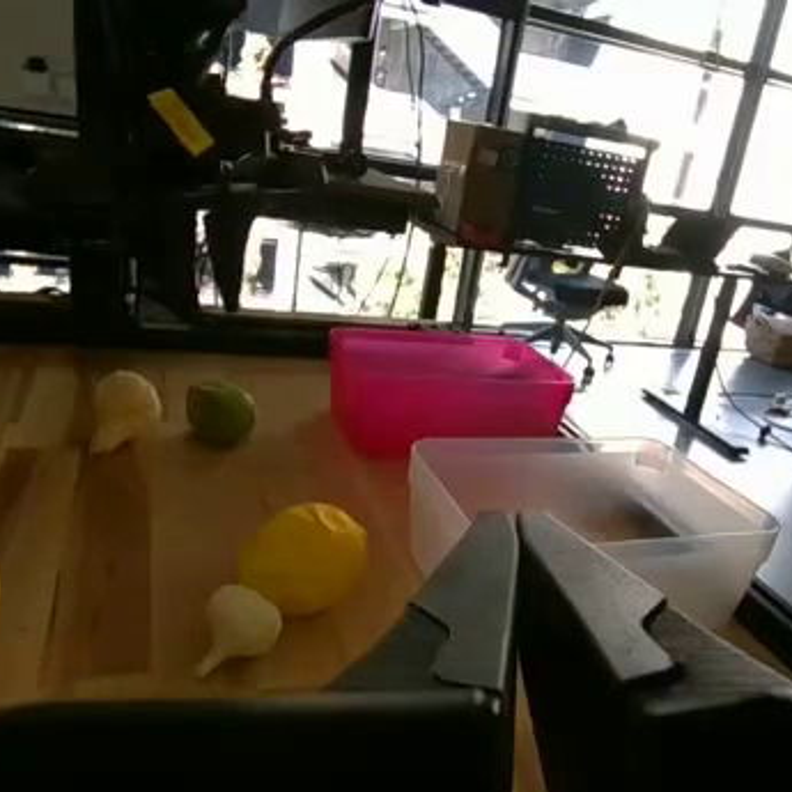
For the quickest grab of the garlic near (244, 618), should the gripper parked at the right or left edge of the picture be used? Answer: left
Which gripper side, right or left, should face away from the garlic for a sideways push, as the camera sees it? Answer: right
